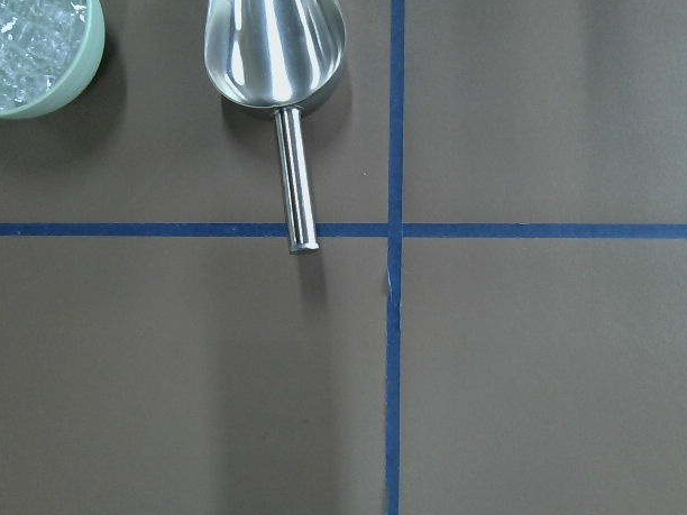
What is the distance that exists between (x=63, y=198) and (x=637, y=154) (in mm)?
420

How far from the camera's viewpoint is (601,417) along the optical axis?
1.173 ft

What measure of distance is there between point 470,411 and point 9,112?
0.373 meters

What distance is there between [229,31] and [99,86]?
11.6 cm

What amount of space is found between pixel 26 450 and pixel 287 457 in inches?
7.90

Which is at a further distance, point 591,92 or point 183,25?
point 183,25

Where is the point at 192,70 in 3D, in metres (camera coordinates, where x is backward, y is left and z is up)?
(-0.390, 0.114, 0.141)

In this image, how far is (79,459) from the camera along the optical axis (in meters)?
0.389

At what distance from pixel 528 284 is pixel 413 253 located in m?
0.083

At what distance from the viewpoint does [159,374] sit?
0.385 meters

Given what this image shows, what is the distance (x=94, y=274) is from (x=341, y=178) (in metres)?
0.200

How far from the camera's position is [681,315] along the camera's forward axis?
0.355 metres

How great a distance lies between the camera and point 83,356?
1.282 ft

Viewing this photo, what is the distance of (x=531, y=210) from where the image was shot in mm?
366

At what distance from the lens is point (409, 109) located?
1.231 feet

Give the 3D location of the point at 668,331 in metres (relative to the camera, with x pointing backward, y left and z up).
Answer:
(-0.355, -0.223, -0.051)

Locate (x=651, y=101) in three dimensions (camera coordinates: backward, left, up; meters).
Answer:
(-0.361, -0.215, 0.109)

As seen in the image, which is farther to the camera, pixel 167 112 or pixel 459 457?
pixel 167 112

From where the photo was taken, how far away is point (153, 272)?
0.388 m

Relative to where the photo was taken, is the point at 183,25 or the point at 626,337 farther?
the point at 183,25

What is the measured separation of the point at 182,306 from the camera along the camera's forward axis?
385 mm
